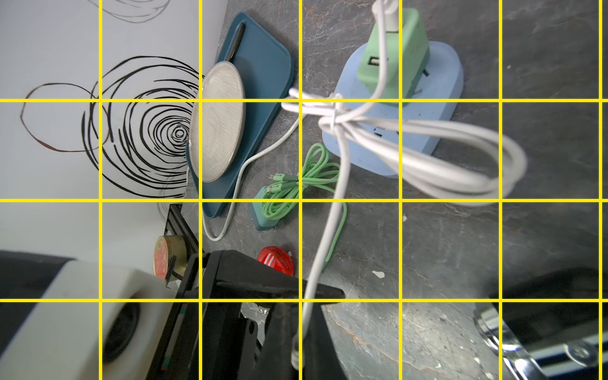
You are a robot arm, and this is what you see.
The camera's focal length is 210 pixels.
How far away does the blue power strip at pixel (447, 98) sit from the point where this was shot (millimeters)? 145 mm
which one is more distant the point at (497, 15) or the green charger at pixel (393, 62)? The point at (497, 15)
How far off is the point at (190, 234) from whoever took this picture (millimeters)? 489 mm
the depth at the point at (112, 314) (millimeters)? 63 mm
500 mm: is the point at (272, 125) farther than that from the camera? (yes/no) No
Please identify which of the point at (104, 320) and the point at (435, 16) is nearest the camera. The point at (104, 320)
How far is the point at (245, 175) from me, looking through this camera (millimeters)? 354 mm
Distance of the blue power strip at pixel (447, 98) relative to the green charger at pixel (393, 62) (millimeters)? 50 mm
